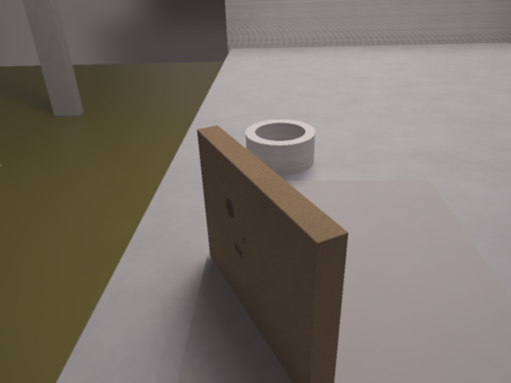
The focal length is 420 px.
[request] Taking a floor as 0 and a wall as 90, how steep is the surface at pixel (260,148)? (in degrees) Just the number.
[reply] 90
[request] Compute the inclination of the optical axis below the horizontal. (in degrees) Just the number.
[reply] 29
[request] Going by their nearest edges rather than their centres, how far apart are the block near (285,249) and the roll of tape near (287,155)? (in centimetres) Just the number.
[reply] 18
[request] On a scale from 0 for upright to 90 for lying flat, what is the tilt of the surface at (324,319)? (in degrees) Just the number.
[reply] 0
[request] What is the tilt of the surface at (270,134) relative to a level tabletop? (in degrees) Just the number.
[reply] 90
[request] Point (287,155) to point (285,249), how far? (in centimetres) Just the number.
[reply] 34
